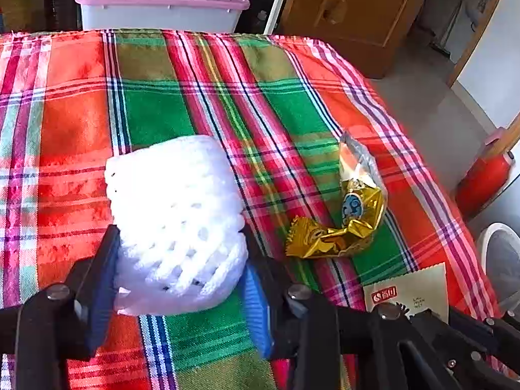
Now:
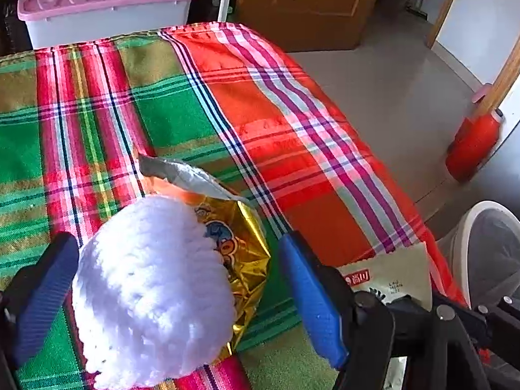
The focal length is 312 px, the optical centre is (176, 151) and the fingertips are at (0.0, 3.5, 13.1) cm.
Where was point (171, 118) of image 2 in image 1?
[294, 112]
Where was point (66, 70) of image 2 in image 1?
[197, 55]
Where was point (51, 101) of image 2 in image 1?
[190, 79]
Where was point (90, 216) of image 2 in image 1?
[250, 182]
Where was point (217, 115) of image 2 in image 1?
[327, 116]
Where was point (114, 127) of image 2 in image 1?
[252, 112]
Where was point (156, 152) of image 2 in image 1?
[291, 138]
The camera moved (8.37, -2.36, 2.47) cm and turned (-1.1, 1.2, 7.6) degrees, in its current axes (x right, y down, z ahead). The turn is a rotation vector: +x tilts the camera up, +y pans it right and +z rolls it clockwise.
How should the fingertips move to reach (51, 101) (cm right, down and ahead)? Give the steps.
In image 1: (190, 79)
Lens distortion: too large to triangulate
Depth by eye ≈ 19.9 cm
Right of the camera ≈ -8.5 cm
Down from the camera ≈ -3.5 cm
From the fingertips = (right, down, depth) - fingertips = (-8.5, -3.5, 19.9) - (0.0, 3.5, 13.1) = (-8.5, -7.0, 6.8) cm
Would closing now pinch that exact spot? no
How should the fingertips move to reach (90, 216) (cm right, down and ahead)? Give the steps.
In image 1: (250, 182)
Lens distortion: small
With the camera's turn undone = (250, 182) rotated by (1.1, -1.2, -7.6) degrees = (246, 166)
Disparity in x = 246 - 90 = 156 px
Pixels from centre = 246 - 176 = 70 px
Depth = (focal length * move right - pixels from centre * move ahead) / disparity = (312 * 8.37 - 70 * 2.47) / 156 = (2611.44 - 172.9) / 156 = 2438.54 / 156 = 15.6 cm
Right of the camera ≈ -4.5 cm
Down from the camera ≈ 3.4 cm
From the fingertips = (right, down, depth) - fingertips = (-4.5, 3.4, 15.6) - (0.0, 3.5, 13.1) = (-4.5, -0.1, 2.5) cm
Would closing now pinch that exact spot? no
